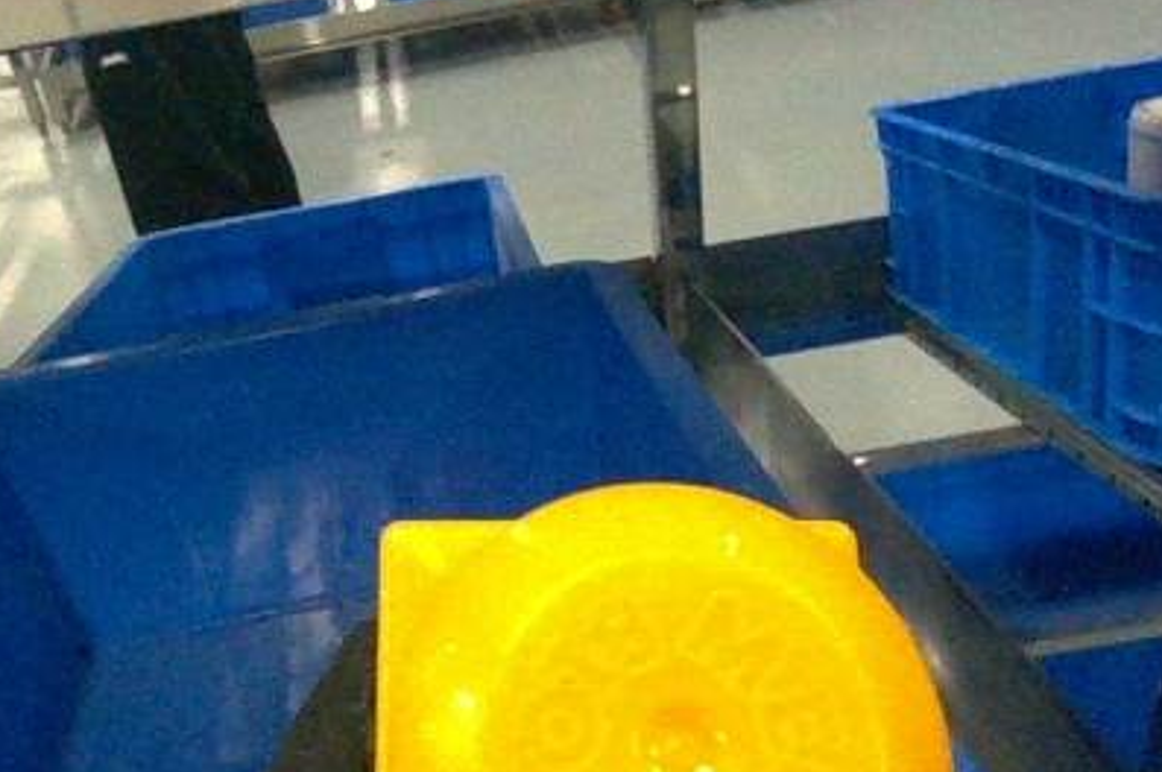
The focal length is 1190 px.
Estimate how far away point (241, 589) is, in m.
0.654
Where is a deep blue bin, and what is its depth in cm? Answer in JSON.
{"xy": [80, 586], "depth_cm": 63.9}
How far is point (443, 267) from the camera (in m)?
1.003
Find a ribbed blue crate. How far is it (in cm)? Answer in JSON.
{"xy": [276, 264], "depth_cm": 100.2}
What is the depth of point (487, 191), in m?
0.974
